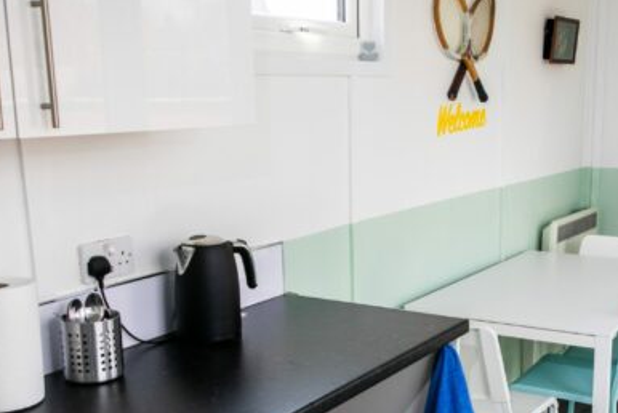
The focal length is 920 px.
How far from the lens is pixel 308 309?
2.39 meters

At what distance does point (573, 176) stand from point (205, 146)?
2.77 metres

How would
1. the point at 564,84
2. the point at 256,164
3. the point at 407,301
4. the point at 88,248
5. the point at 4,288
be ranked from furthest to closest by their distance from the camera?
the point at 564,84
the point at 407,301
the point at 256,164
the point at 88,248
the point at 4,288

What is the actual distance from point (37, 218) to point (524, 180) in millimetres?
2606

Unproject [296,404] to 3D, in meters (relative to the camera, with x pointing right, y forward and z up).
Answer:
(-0.02, 1.69, -0.37)

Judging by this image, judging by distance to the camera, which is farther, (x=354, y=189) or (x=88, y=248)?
(x=354, y=189)

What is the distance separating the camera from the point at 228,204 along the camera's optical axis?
2.40 meters

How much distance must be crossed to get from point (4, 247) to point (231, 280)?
1.59 ft

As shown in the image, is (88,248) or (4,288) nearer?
(4,288)

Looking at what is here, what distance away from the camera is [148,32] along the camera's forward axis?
68.8 inches

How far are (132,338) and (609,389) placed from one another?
4.97 ft

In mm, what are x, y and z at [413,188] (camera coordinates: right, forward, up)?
(371, 3231, 64)

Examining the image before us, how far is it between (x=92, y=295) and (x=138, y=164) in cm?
37

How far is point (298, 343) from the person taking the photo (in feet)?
6.85

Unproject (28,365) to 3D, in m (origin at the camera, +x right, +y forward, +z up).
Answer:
(-0.50, 1.71, -0.29)

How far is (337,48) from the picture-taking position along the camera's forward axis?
2793mm

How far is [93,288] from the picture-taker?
2023mm

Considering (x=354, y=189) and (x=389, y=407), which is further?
(x=354, y=189)

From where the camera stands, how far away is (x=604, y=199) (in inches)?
185

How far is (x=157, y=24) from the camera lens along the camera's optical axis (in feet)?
5.80

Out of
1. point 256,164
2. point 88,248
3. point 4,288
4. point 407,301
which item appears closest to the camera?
point 4,288

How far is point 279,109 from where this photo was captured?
2571 millimetres

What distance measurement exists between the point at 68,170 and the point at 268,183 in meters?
0.69
